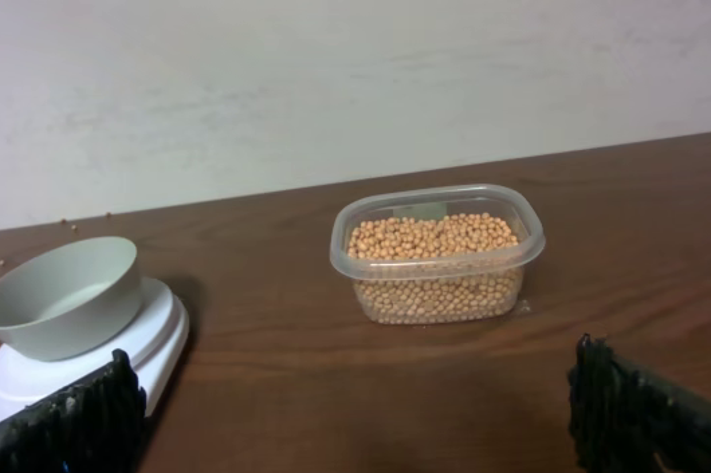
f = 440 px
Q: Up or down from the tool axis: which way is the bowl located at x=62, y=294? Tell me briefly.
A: It's down.
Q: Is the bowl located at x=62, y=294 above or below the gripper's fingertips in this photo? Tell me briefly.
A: In the photo, the bowl located at x=62, y=294 is above the gripper's fingertips.
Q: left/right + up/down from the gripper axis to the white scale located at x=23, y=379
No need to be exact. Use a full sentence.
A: The gripper should go 24 centimeters to the left and 16 centimeters down.
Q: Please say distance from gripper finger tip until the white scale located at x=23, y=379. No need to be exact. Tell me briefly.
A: 34 centimeters, roughly.
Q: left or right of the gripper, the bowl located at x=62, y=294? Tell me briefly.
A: Left, as far as I can tell.
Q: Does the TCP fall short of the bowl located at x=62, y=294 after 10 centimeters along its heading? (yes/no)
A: Yes
